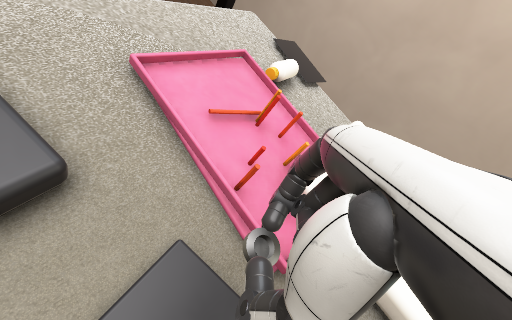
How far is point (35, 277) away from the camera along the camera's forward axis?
10.76 inches

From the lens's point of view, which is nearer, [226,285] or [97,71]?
[226,285]

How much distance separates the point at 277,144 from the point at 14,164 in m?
0.449

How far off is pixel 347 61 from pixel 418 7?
19.46 inches

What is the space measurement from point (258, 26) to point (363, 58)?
1.143m

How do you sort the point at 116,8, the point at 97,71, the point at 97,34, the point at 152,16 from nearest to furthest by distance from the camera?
the point at 97,71, the point at 97,34, the point at 116,8, the point at 152,16

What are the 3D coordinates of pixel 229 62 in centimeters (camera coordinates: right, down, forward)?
(-7.3, -26.7, 67.4)

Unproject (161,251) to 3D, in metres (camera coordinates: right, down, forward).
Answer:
(-0.134, 0.130, 0.350)

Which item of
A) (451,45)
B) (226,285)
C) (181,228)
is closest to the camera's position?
(226,285)

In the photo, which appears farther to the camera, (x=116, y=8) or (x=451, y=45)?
(x=451, y=45)

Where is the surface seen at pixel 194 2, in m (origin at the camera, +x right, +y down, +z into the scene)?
(-0.567, -1.453, 2.272)

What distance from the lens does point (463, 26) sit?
54.25 inches

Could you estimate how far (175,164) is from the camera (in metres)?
0.436

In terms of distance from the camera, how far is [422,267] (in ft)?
0.244

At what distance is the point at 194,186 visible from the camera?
0.431 metres

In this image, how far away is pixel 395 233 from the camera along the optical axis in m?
0.085

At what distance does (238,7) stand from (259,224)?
2.384 m

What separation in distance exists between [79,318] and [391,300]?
479mm

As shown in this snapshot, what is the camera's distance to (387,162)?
10.2 cm

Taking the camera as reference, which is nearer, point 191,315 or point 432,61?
point 191,315

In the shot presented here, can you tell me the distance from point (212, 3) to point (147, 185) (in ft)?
8.550

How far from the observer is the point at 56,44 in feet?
1.470

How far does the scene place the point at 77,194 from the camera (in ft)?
1.104
